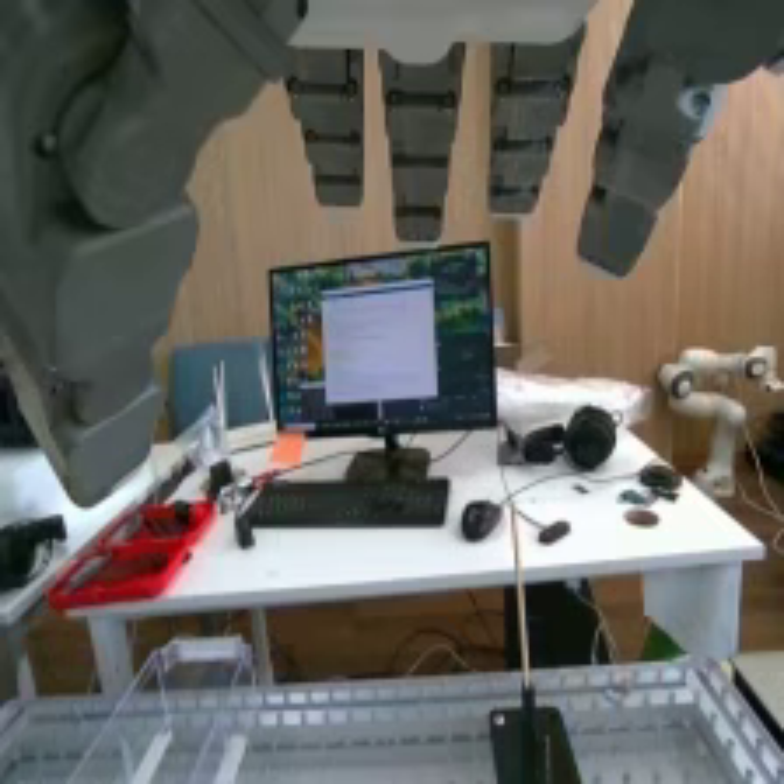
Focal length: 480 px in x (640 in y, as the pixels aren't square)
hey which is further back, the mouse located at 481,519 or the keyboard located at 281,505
I'd go with the keyboard.
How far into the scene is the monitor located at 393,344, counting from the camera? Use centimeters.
The depth is 114.1 centimeters.
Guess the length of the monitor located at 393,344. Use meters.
0.528 meters or so.
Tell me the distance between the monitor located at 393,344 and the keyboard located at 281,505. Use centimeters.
Close to 37.7 centimeters.
